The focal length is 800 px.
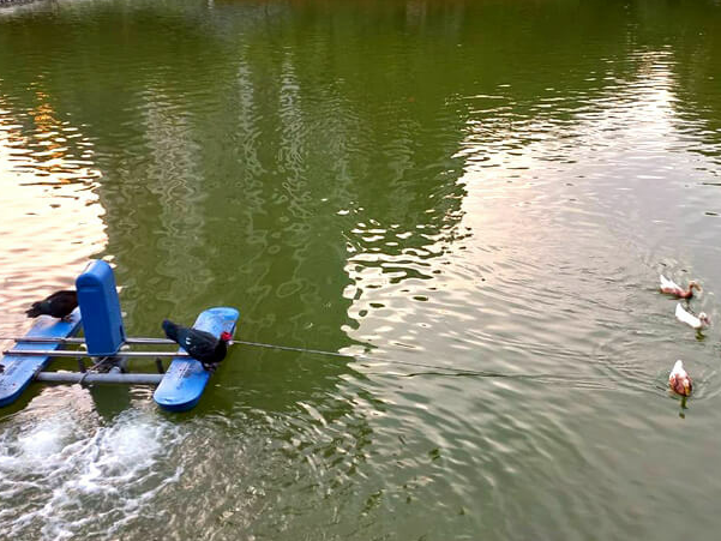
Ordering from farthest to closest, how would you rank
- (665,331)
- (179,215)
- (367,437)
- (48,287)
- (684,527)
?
(179,215) > (48,287) > (665,331) > (367,437) > (684,527)

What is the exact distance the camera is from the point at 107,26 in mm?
34016

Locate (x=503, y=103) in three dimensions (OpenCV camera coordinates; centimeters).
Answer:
(375, -435, 2082)

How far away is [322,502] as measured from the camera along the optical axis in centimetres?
733

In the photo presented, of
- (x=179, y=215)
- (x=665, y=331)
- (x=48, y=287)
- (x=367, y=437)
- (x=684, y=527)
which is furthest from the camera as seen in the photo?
(x=179, y=215)

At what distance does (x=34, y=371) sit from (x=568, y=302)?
6588 millimetres

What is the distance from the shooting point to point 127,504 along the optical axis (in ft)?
23.9

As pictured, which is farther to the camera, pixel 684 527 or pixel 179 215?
pixel 179 215

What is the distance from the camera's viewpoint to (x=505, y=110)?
66.1 ft

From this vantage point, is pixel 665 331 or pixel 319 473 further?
pixel 665 331

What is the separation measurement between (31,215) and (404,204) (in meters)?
6.42

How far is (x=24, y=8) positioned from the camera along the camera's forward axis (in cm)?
3998

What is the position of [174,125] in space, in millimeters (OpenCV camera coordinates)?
(-4391, -3435, 19406)

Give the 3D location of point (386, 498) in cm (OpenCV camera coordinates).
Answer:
(25, 212, 736)

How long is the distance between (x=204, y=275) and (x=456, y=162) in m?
6.47

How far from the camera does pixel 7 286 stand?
1167 centimetres

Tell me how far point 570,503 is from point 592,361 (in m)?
2.43

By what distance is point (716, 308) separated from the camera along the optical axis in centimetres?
1018

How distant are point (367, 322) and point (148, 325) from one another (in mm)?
2841

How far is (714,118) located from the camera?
62.1ft

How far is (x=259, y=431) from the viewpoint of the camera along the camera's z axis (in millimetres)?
8347

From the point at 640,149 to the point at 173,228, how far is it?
986 centimetres

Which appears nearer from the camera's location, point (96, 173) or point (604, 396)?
point (604, 396)
